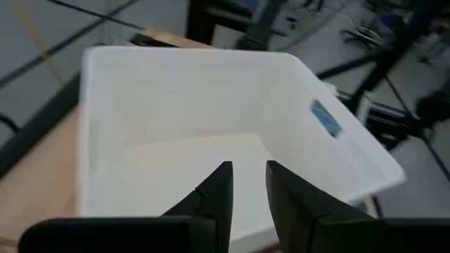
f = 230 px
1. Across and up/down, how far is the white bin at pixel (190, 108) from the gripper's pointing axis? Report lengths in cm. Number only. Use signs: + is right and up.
-8, -6
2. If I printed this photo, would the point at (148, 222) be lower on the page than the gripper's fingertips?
yes
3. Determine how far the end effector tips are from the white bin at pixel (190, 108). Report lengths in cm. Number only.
36
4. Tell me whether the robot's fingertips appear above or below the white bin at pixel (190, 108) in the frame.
below
